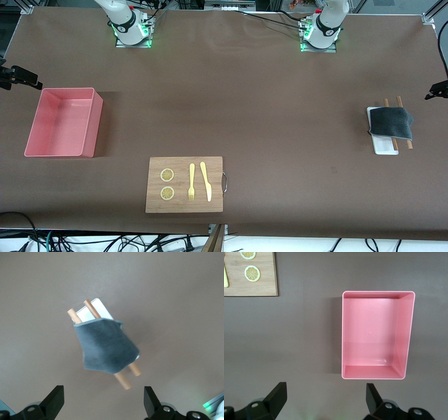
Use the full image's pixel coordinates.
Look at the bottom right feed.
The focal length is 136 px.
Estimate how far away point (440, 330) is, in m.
0.563
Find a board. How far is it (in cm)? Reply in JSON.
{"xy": [262, 273], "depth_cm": 52.3}
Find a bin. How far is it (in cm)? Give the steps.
Position in the image: (406, 336)
Opposite edges: (342, 335), (410, 335)
Apparent size = 410 − 342 = 68 px
Real size ≈ 25.7 cm
Distance = focal length × real size ÷ apparent size = 136 × 25.7 ÷ 68 = 51.4 cm
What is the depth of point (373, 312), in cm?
55.3
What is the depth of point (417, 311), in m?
0.550
